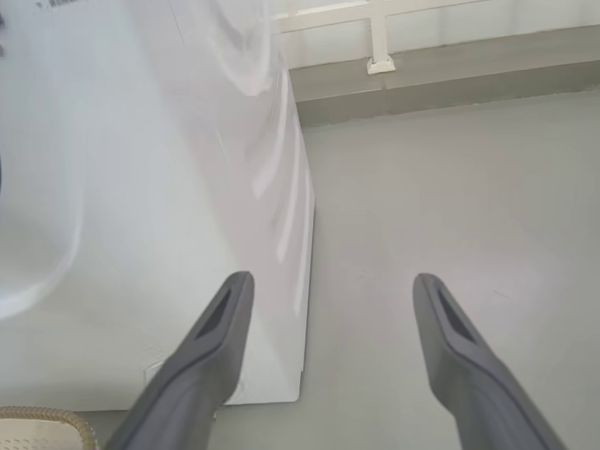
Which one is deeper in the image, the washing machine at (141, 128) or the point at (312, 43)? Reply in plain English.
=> Ranking the point at (312, 43) and the washing machine at (141, 128) by depth, the farther comes out as the point at (312, 43).
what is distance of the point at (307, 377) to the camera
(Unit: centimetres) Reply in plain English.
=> The point at (307, 377) lies at roughly 49.3 centimetres from the camera.
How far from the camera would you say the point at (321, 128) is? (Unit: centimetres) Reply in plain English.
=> The point at (321, 128) sits 97.8 centimetres from the camera.
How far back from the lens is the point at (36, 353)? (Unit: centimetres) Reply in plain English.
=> The depth of the point at (36, 353) is 40.9 centimetres.
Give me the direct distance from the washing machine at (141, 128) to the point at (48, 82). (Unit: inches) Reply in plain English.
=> The vector from the washing machine at (141, 128) to the point at (48, 82) has a length of 2.3 inches.
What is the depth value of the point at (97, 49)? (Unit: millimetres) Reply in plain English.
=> The point at (97, 49) appears at a camera distance of 206 millimetres.
